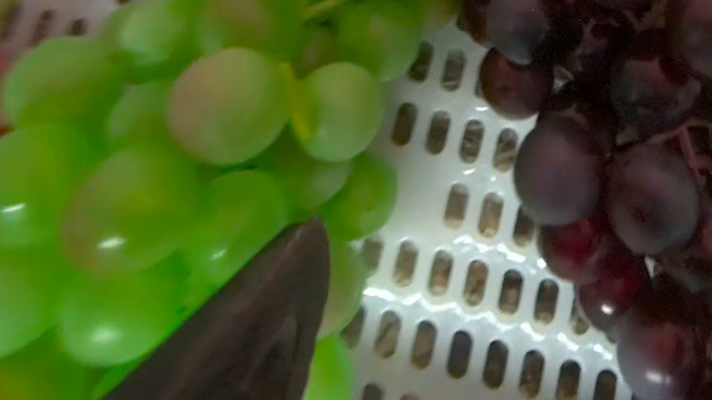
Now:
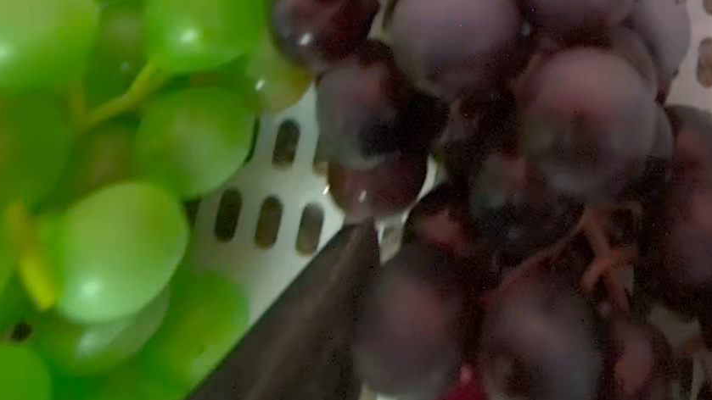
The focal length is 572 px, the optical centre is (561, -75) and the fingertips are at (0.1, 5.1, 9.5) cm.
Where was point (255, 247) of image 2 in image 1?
[392, 143]
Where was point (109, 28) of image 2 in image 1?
out of view
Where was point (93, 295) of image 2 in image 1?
[331, 139]
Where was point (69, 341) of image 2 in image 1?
[298, 179]
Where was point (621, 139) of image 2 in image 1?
out of view
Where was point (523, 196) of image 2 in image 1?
[654, 90]
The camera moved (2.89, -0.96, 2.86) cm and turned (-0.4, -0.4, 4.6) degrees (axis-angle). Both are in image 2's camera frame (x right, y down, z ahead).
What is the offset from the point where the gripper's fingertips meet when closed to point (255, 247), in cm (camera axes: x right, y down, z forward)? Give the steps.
In image 1: (392, 143)
Lens distortion: small
Without the rotation = (392, 143) rotated by (0.4, 0.4, -4.6) degrees = (415, 151)
Shift in x = 415 - 255 = 160 px
Pixels from centre = 415 - 561 = -146 px
Depth = (focal length · move right - pixels from centre · move ahead) / shift = (572 · 2.89 - (-146) · 2.86) / 160 = (1653.08 - (-417.56)) / 160 = 2070.64 / 160 = 12.9 cm
Right of the camera ≈ -6.9 cm
Down from the camera ≈ 6.8 cm
Offset = (right, down, depth) - fingertips = (-6.9, 6.8, 12.9) - (0.1, 5.1, 9.5) = (-7.0, 1.7, 3.4) cm
Between the fingers? no
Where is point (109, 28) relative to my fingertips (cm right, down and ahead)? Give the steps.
In image 1: out of view, so can't triangulate
Depth ≈ 10.2 cm
Right of the camera = (x - centre x) · depth / focal length = (109 - 561) · 10.2 / 572 = -8.1 cm
Down from the camera = (y - centre y) · depth / focal length = (28 - (-75)) · 10.2 / 572 = 1.8 cm
Offset = (right, down, depth) - fingertips = (-8.1, 1.8, 10.2) - (0.1, 5.1, 9.5) = (-8.2, -3.3, 0.7) cm
Between the fingers? no
